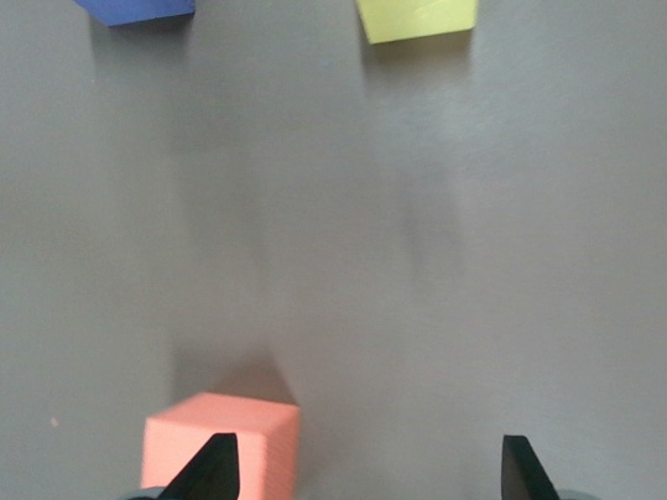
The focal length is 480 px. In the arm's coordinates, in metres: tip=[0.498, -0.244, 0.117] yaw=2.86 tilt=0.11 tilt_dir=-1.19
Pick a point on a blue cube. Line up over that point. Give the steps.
Blue cube: at (116, 3)
Where the gripper would land: (397, 387)
Error right in the picture ≈ -0.161 m
Error up in the picture ≈ 0.229 m
Picture right, in the arm's axes = (cos(yaw), sin(yaw)) = (cos(2.86), sin(2.86)) = (-0.961, 0.278)
Picture up, in the arm's axes = (-sin(yaw), cos(yaw)) = (-0.278, -0.961)
Move = error right × picture right + error up × picture up = -0.161 × (-0.961, 0.278) + 0.229 × (-0.278, -0.961) = (0.091, -0.265) m
New position = tip + move = (0.498, -0.244) + (0.091, -0.265) = (0.589, -0.509) m
Length of the move = √(0.091² + (-0.265)²) = 0.280 m
Lined up before moving (within 0.02 m)? 0.280 ≥ 0.02, so no
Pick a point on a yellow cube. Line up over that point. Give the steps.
Yellow cube: at (397, 9)
Where the gripper would land: (397, 387)
Error right in the picture ≈ 0.005 m
Error up in the picture ≈ 0.208 m
Picture right, in the arm's axes = (cos(yaw), sin(yaw)) = (cos(2.86), sin(2.86)) = (-0.961, 0.278)
Picture up, in the arm's axes = (-sin(yaw), cos(yaw)) = (-0.278, -0.961)
Move = error right × picture right + error up × picture up = 0.005 × (-0.961, 0.278) + 0.208 × (-0.278, -0.961) = (-0.063, -0.198) m
New position = tip + move = (0.498, -0.244) + (-0.063, -0.198) = (0.435, -0.442) m
Length of the move = √((-0.063)² + (-0.198)²) = 0.208 m
Lined up before moving (within 0.02 m)? 0.208 ≥ 0.02, so no
